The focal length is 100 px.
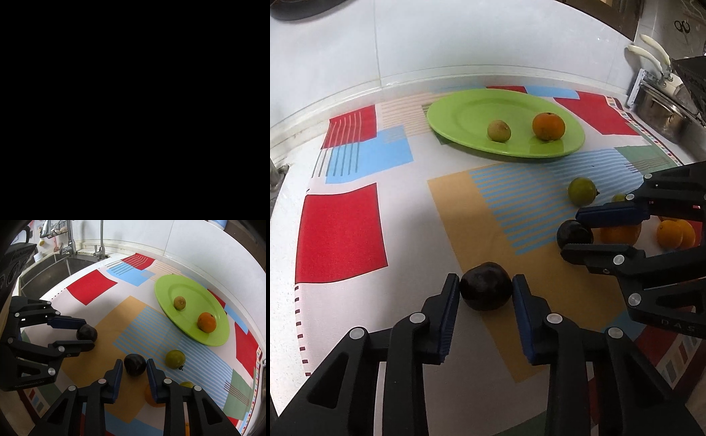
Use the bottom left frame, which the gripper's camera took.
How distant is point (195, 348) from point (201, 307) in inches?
4.84

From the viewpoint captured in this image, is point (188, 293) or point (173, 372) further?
point (188, 293)

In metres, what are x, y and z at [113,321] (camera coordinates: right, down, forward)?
(-0.034, -0.021, 0.164)

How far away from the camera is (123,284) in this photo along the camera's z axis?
0.21m

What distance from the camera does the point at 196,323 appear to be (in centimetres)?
17.8

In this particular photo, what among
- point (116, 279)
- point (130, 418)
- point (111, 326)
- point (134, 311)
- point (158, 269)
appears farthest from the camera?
point (158, 269)

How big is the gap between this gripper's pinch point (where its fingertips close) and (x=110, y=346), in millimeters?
42

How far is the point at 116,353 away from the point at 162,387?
0.278 feet

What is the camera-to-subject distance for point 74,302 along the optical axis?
174mm

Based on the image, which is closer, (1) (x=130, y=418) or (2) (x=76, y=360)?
(1) (x=130, y=418)

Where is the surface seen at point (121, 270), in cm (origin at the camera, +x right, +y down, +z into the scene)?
(-3.6, -17.9, 24.6)

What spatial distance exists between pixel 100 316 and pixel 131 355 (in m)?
0.09

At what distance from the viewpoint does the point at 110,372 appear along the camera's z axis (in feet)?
0.30

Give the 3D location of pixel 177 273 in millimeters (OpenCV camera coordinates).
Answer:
(137, -196, 269)

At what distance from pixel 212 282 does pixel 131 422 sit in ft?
1.36

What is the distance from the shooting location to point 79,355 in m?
0.13

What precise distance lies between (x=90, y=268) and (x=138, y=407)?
36.7 centimetres

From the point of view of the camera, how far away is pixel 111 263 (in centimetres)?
24.2

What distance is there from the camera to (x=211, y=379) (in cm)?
13.2

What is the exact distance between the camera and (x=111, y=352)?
139mm

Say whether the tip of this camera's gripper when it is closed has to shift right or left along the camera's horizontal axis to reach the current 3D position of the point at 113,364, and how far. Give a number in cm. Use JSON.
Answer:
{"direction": "left", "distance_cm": 2.9}

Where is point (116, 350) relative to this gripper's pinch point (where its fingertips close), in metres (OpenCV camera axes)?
(-0.026, -0.014, 0.013)

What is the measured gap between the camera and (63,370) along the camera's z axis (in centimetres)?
11.5

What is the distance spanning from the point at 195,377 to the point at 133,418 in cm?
11.1

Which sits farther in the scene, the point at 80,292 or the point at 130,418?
the point at 80,292

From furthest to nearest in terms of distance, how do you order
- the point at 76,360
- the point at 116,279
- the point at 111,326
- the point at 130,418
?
1. the point at 116,279
2. the point at 111,326
3. the point at 76,360
4. the point at 130,418

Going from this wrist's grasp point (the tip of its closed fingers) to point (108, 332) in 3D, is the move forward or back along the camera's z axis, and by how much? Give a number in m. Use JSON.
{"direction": "forward", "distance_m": 0.025}
